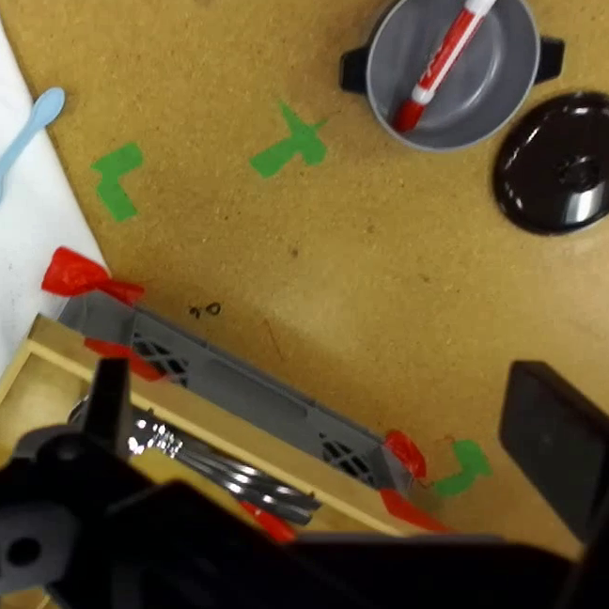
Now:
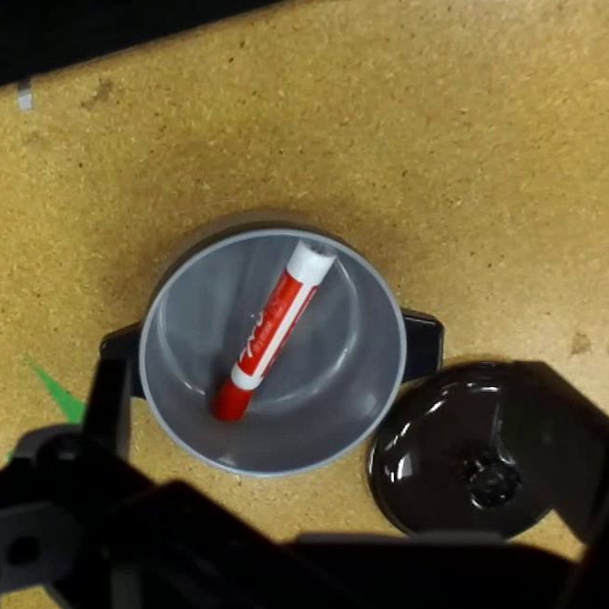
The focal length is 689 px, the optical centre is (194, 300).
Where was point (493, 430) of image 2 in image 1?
[585, 140]
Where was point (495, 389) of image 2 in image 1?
[585, 111]
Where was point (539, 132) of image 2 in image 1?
out of view
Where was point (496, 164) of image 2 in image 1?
out of view
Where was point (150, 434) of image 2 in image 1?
[346, 147]
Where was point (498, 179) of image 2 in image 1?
out of view
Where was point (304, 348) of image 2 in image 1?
[461, 76]
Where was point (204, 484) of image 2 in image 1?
[378, 186]
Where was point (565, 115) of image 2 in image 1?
out of view
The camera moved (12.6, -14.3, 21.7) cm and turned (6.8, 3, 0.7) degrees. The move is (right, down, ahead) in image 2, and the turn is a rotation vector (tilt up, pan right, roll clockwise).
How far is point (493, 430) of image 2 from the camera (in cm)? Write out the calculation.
Same point in image 1: (585, 140)
Lens distortion: small
Without the rotation = (585, 140) rotated by (-6.8, -3, -0.7) degrees = (530, 223)
Shift in y = 223 - 430 = -207 px
Pixels from centre = 223 - 300 = -77 px
Depth = (focal length * move down - pixels from centre * move ahead) / shift = (689 * (-14.3) - (-77) * 21.7) / (-207) = (-9852.7 - (-1670.9)) / (-207) = -8181.8 / (-207) = 39.5 cm
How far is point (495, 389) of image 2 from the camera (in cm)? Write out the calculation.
Same point in image 1: (585, 111)
Lens distortion: small
Without the rotation = (585, 111) rotated by (-6.8, -3, -0.7) degrees = (528, 196)
Shift in y = 196 - 389 = -193 px
Pixels from centre = 196 - 300 = -104 px
Depth = (focal length * move down - pixels from centre * move ahead) / shift = (689 * (-14.3) - (-104) * 21.7) / (-193) = (-9852.7 - (-2256.8)) / (-193) = -7595.9 / (-193) = 39.4 cm
